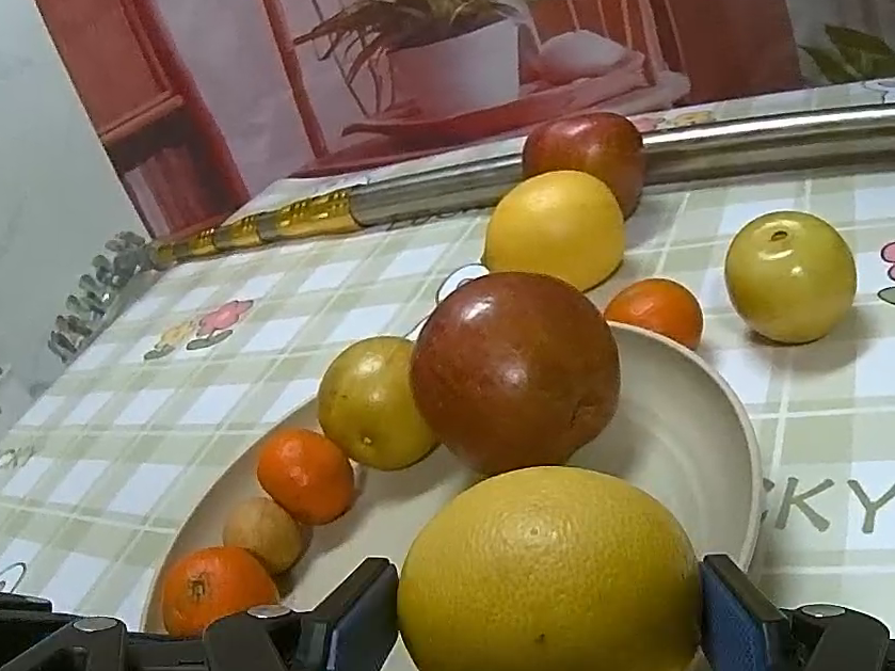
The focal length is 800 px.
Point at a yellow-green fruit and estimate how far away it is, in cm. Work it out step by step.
Position in the image: (367, 410)
Edges: (355, 342), (387, 469)
Size in the image = sqrt((387 - 355)**2 + (469 - 342)**2) = 131 px
Physical size ~ 4.6 cm
Depth = focal length * physical size / size in the image = 800 * 4.6 / 131 = 28.1 cm
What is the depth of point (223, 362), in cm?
43.5
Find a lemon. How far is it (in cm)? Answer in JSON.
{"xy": [550, 598], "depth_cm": 11.9}
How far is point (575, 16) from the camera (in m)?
0.709
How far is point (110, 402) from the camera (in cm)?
44.8
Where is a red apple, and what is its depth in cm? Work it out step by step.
Position in the image: (604, 145)
Edges: (533, 130), (644, 173)
Size in the image = sqrt((644 - 533)**2 + (173 - 130)**2) = 119 px
Physical size ~ 5.9 cm
Depth = focal length * physical size / size in the image = 800 * 5.9 / 119 = 39.7 cm
